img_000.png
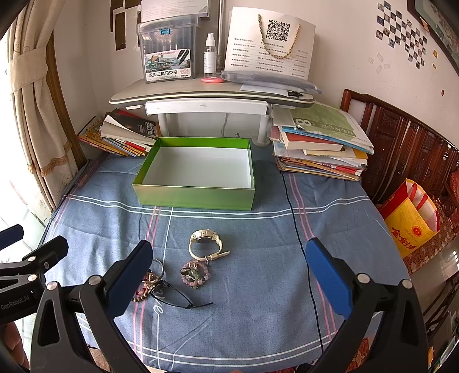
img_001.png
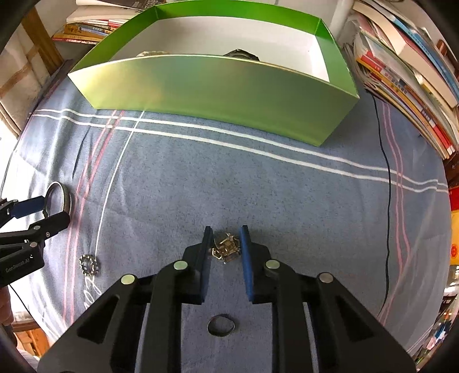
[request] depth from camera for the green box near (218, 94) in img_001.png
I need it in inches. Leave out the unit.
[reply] 4.9
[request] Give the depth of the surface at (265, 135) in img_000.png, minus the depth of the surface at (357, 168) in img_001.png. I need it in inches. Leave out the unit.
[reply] 18.4
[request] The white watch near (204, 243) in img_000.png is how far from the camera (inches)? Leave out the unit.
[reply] 14.4
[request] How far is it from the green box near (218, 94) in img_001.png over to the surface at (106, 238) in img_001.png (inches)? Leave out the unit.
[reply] 6.1
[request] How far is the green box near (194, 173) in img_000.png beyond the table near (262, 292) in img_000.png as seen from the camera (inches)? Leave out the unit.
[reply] 8.5
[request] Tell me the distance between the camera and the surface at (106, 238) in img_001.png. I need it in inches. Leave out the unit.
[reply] 5.0
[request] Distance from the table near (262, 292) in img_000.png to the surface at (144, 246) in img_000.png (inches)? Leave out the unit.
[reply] 11.0
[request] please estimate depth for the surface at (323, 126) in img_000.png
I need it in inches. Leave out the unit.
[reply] 16.4
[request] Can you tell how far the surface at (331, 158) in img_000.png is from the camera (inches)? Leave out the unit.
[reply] 18.2
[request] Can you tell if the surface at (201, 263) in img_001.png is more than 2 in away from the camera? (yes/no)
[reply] yes
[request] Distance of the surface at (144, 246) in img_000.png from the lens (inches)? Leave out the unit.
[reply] 3.7
